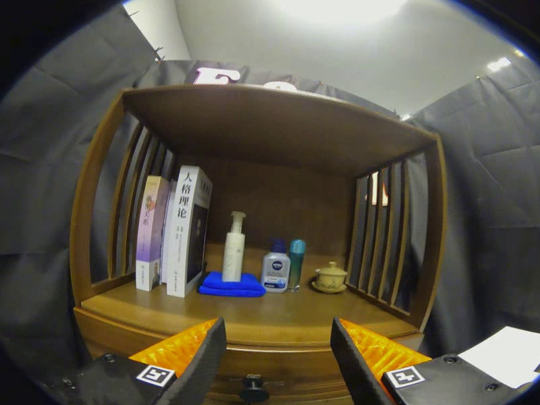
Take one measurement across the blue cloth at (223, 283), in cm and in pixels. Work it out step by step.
Physical size: about 12.1 cm
Edges: (202, 282), (263, 286)
Size in the image = sqrt((263 - 202)^2 + (286 - 282)^2) = 61 px
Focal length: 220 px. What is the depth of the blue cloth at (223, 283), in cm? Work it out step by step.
Distance = focal length * physical size / size in the image = 220 * 12.1 / 61 = 43.6 cm
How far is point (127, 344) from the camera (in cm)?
20.0
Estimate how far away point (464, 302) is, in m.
0.741
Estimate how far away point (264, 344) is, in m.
0.240
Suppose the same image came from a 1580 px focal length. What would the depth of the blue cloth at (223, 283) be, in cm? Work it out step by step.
Distance = focal length * physical size / size in the image = 1580 * 12.1 / 61 = 313.4 cm
